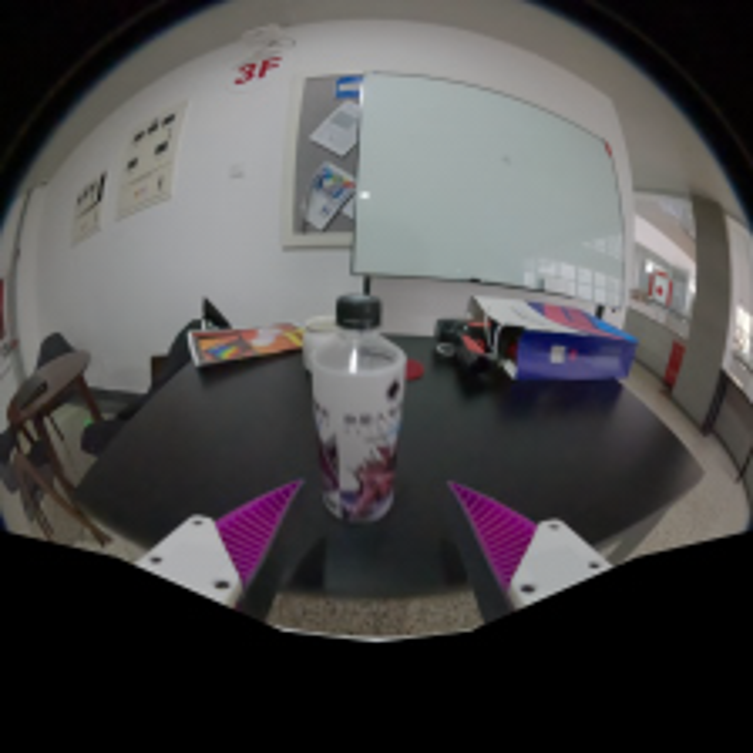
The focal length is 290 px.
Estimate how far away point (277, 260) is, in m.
1.307
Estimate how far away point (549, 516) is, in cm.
23.7
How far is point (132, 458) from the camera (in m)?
0.263
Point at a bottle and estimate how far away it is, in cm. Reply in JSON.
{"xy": [358, 374], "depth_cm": 17.9}
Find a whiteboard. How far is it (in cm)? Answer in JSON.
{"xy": [458, 183], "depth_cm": 82.6}
